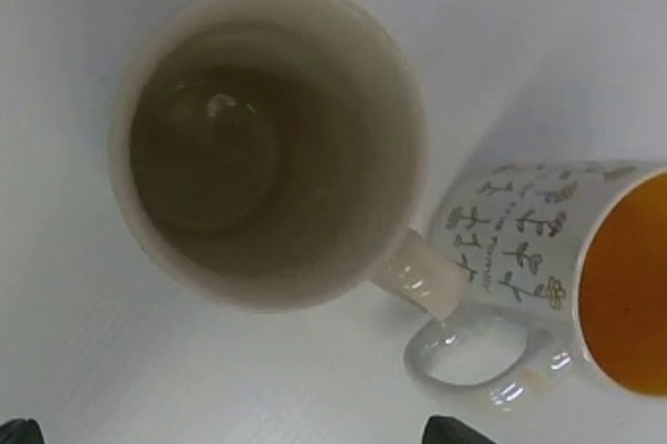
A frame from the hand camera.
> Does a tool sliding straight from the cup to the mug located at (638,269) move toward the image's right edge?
yes
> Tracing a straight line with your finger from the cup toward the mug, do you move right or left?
right
